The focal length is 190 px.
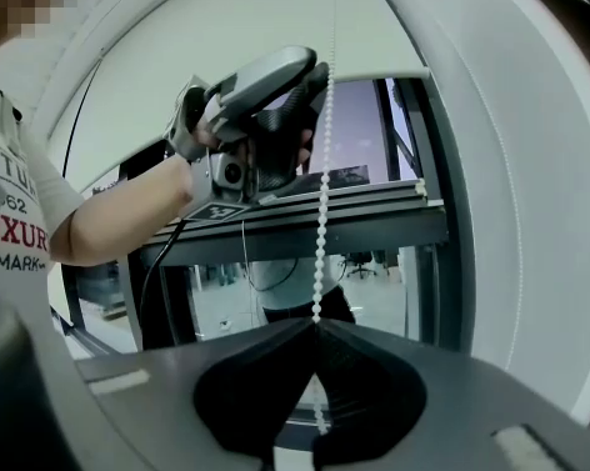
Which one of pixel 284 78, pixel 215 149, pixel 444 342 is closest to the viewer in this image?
pixel 284 78

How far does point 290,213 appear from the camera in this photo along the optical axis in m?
0.385

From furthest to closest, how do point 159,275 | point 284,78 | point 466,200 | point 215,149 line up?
point 159,275 → point 466,200 → point 215,149 → point 284,78

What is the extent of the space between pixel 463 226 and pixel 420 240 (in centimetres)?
8.4

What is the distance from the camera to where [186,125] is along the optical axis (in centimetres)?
15.4

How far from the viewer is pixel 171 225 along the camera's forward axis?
1.575ft

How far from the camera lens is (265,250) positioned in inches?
16.16

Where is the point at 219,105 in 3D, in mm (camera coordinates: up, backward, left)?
(108, -136, 66)

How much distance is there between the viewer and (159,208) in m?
0.208

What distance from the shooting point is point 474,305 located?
0.254 m

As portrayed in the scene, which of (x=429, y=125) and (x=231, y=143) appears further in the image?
(x=429, y=125)

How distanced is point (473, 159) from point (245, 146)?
0.350 m

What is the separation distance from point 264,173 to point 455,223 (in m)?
0.335

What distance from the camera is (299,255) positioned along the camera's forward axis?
0.390m

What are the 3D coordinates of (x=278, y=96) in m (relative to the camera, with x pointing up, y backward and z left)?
(0.108, -0.128, 0.016)

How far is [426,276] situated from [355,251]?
0.269m

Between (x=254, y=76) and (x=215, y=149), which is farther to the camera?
(x=215, y=149)

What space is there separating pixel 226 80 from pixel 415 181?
1.127 ft

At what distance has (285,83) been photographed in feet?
0.382

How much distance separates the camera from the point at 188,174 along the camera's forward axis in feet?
0.633

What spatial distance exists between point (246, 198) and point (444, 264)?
413mm

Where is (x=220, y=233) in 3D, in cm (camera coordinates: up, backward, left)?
(0.5, -43.1, 17.3)

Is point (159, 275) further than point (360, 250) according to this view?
Yes
